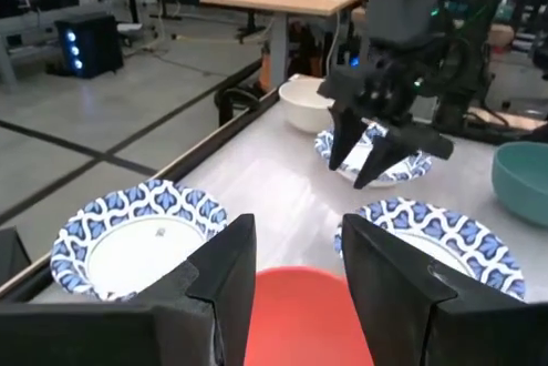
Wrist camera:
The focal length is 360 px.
The distance from the fingertips to the red bowl @ (x=296, y=311) is 21 centimetres.
